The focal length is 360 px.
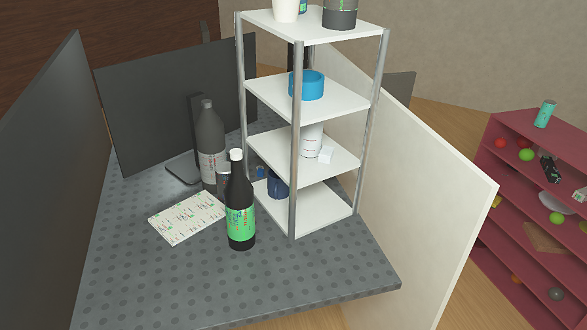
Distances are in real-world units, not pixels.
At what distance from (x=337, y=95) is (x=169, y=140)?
0.571 meters

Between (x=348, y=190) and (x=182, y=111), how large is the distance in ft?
2.588

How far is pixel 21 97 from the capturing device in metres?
0.943

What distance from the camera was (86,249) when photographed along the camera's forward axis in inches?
48.99

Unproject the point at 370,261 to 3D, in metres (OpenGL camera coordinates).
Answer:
(0.208, -0.261, -0.982)

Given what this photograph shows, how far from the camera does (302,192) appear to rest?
47.28 inches

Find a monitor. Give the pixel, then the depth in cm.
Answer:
[171,105], 112.8 cm

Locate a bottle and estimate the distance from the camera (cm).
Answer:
[239, 205], 90.3 cm

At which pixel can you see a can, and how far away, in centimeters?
(310, 139), 99.8 centimeters

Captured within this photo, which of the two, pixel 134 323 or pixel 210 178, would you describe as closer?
pixel 134 323

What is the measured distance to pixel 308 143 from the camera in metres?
1.005

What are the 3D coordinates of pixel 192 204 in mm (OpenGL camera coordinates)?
(-312, -123, -1130)

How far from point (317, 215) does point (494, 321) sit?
138.4 cm

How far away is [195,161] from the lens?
4.245ft

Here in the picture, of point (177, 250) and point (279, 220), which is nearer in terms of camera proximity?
point (177, 250)

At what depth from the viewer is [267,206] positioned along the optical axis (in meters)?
1.136

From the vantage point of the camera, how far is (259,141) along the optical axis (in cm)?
110.6

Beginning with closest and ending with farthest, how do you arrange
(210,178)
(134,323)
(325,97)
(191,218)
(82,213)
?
(134,323), (325,97), (191,218), (210,178), (82,213)

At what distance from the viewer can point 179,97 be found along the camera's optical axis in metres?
1.139

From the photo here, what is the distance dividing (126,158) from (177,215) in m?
0.229
